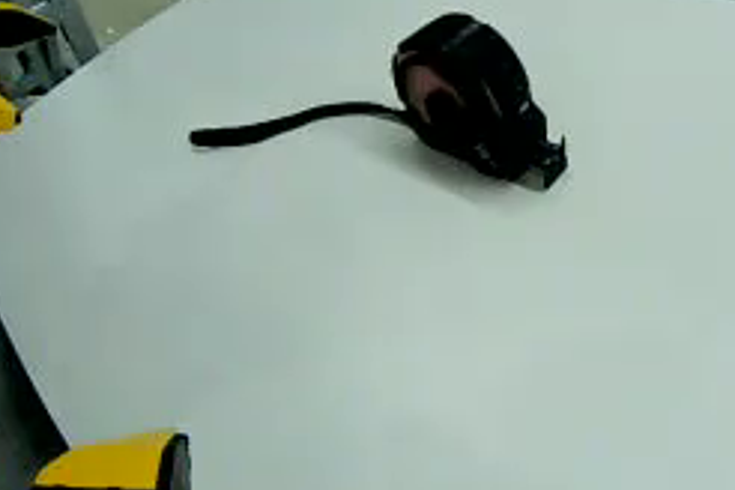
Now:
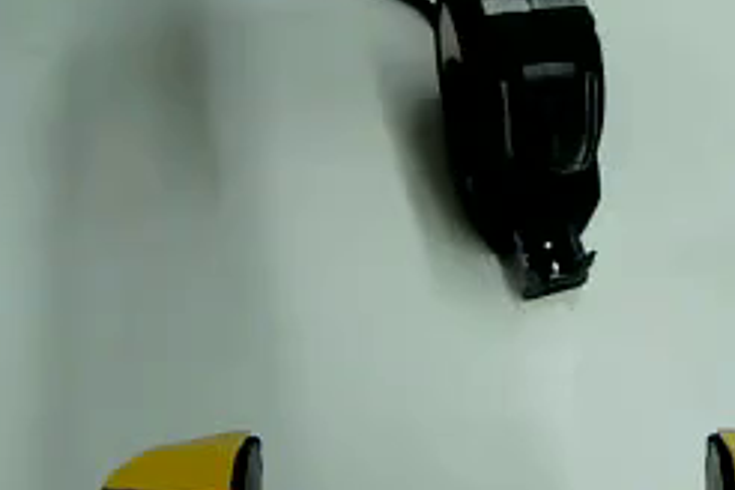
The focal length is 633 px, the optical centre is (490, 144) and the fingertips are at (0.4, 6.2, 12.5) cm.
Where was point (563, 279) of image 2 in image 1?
[557, 163]
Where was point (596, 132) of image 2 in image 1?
[525, 90]
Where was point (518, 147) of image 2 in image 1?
[502, 109]
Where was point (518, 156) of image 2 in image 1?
[504, 114]
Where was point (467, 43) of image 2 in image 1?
[445, 74]
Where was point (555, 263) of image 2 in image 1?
[547, 159]
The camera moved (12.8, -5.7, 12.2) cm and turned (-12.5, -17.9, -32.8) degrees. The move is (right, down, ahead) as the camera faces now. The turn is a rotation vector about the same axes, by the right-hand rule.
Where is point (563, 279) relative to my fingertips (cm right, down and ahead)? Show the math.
Same point in image 1: (557, 163)
Lens distortion: small
Corrected for the turn = (557, 163) rotated by (12.5, 17.9, 32.8) degrees = (779, 122)
Disparity in x = 779 - 563 = 216 px
Pixels from centre = 779 - 490 = 289 px
Depth = (focal length * move right - pixels from centre * move ahead) / disparity = (633 * 12.8 - 289 * 12.2) / 216 = (8102.4 - 3525.8) / 216 = 4576.6 / 216 = 21.2 cm
Right of the camera = (x - centre x) * depth / focal length = (563 - 490) * 21.2 / 633 = 2.4 cm
Down from the camera = (y - centre y) * depth / focal length = (279 - 144) * 21.2 / 633 = 4.5 cm
From the fingertips = (right, down, depth) - fingertips = (2.4, 4.5, 21.2) - (0.4, 6.2, 12.5) = (2.0, -1.7, 8.7) cm
Between the fingers? no
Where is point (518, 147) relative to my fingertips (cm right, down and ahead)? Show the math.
Same point in image 1: (502, 109)
Lens distortion: small
Corrected for the turn = (502, 109) rotated by (12.5, 17.9, 32.8) degrees = (762, 40)
Disparity in x = 762 - 518 = 244 px
Pixels from centre = 762 - 490 = 272 px
Depth = (focal length * move right - pixels from centre * move ahead) / disparity = (633 * 12.8 - 272 * 12.2) / 244 = (8102.4 - 3318.4) / 244 = 4784 / 244 = 19.6 cm
Right of the camera = (x - centre x) * depth / focal length = (518 - 490) * 19.6 / 633 = 0.9 cm
Down from the camera = (y - centre y) * depth / focal length = (147 - 144) * 19.6 / 633 = 0.1 cm
From the fingertips = (right, down, depth) - fingertips = (0.9, 0.1, 19.6) - (0.4, 6.2, 12.5) = (0.5, -6.1, 7.1) cm
Between the fingers? no
